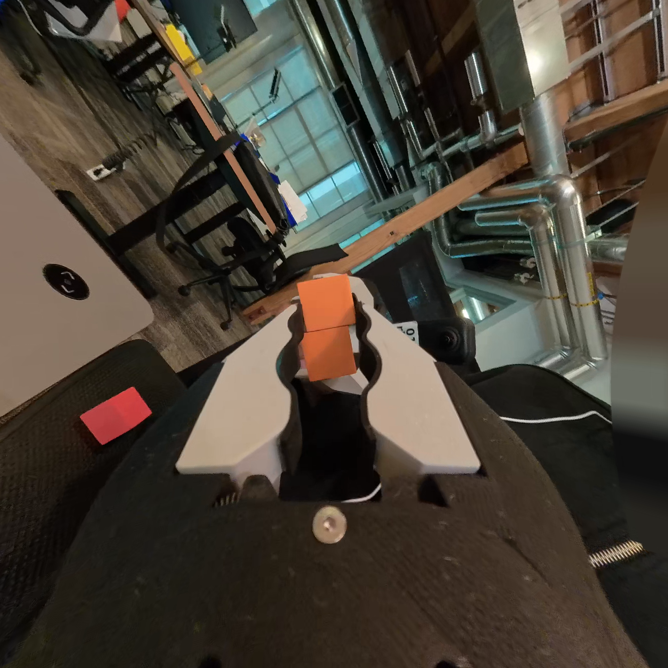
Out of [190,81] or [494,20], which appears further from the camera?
[494,20]

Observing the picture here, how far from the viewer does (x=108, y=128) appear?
2.120m

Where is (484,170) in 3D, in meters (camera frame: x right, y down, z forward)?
(1.330, -1.447, 2.483)

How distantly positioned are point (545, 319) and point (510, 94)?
194.1 centimetres

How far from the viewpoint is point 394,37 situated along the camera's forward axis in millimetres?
3538

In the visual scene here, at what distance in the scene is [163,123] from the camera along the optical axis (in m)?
3.752

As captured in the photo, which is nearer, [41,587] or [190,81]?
[41,587]

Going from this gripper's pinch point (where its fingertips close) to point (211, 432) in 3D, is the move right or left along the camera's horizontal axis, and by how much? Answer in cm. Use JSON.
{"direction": "left", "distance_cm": 3.1}

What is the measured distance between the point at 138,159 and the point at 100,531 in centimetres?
314.3

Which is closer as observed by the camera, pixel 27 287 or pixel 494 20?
pixel 27 287

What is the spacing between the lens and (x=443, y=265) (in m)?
4.193

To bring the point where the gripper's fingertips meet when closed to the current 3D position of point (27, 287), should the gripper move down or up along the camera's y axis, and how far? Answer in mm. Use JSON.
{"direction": "up", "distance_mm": 20}

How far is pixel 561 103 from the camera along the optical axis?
2.401m

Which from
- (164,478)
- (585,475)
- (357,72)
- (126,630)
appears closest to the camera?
(126,630)

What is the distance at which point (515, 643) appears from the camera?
3.8 cm

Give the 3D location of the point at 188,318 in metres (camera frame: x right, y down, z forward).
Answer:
(-0.893, -0.097, 1.714)

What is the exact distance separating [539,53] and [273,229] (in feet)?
6.898

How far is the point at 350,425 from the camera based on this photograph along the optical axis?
0.386 metres

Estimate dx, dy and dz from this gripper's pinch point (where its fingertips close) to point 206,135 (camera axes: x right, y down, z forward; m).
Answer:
(-0.554, -0.848, 1.065)

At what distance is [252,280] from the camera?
3714 millimetres

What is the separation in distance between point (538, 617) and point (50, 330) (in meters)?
0.290

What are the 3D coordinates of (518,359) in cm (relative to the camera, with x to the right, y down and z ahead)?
(188.3, 26.0, 285.4)

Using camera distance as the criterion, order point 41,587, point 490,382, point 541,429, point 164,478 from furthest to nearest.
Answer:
point 490,382 → point 541,429 → point 41,587 → point 164,478

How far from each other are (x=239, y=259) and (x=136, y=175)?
152.5 cm

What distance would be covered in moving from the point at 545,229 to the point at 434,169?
1.847m

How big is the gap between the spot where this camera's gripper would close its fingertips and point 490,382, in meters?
0.265

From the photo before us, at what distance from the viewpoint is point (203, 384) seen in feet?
0.279
